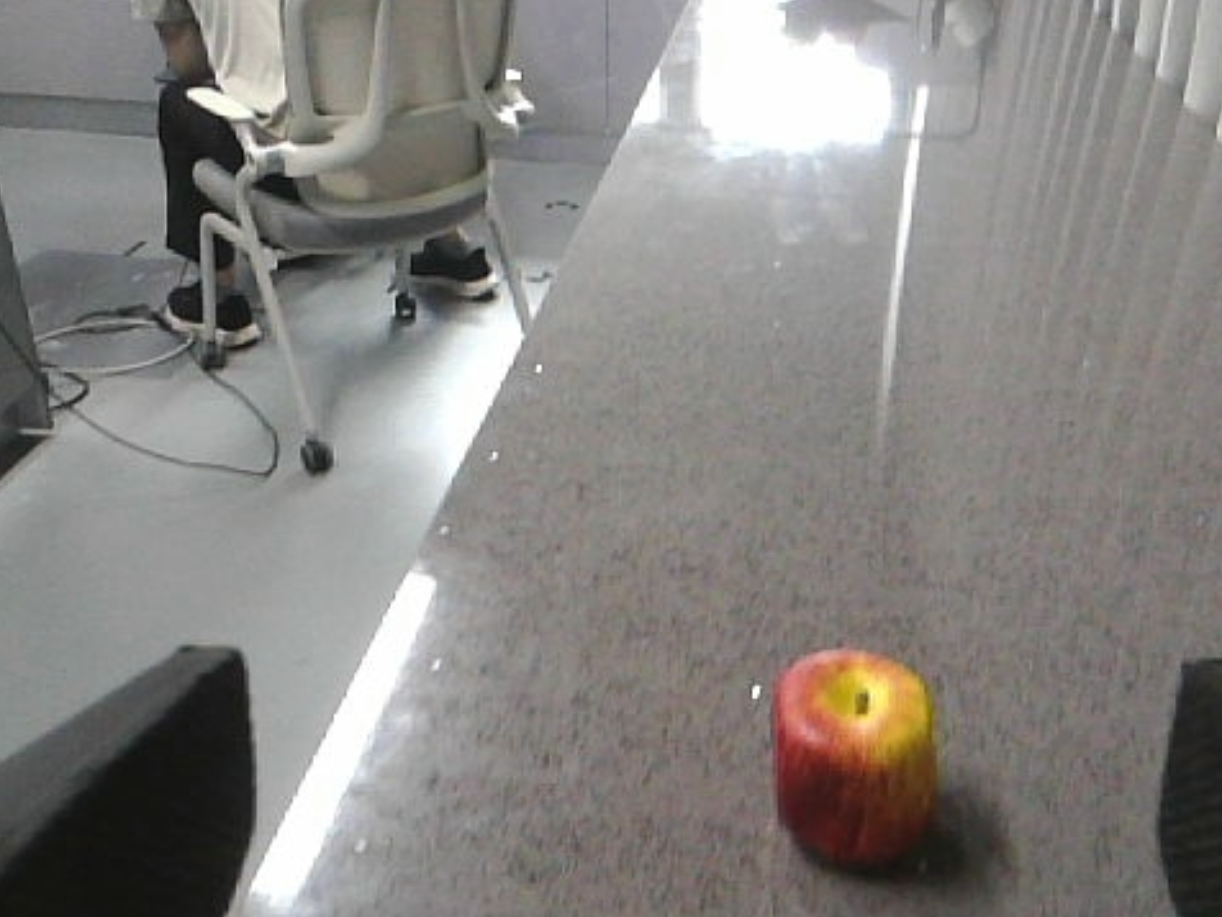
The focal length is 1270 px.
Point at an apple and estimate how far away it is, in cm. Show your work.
Location: (853, 710)
Edges: (854, 651), (854, 866)
Span in the image = 866 − 651 = 215 px
Actual span ≈ 8.1 cm
Depth = focal length × actual span ÷ span in the image = 1270 × 8.1 ÷ 215 = 47.8 cm
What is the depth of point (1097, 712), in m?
0.581
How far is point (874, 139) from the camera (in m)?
1.401
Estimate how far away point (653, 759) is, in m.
0.543
